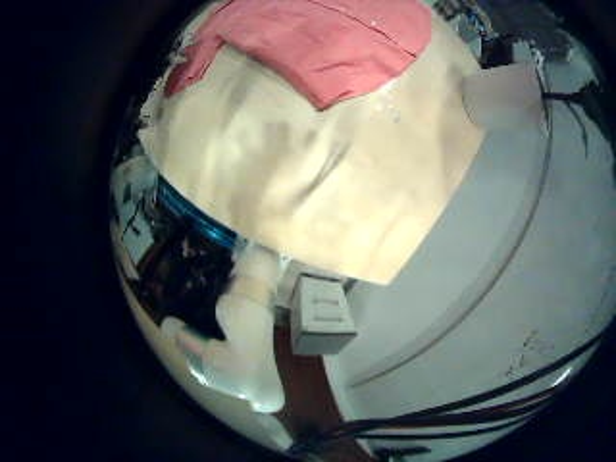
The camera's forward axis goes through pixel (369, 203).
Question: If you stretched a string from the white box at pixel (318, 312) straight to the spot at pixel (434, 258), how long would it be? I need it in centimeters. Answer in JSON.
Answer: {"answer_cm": 85}

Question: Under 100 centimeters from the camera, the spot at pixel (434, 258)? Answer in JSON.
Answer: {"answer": true}

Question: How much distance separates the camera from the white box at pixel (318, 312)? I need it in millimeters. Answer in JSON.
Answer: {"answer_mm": 821}

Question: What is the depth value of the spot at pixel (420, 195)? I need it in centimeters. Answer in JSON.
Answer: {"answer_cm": 33}

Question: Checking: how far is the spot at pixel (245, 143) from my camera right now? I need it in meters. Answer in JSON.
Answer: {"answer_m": 0.18}

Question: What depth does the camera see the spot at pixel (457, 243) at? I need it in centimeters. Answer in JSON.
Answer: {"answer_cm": 70}

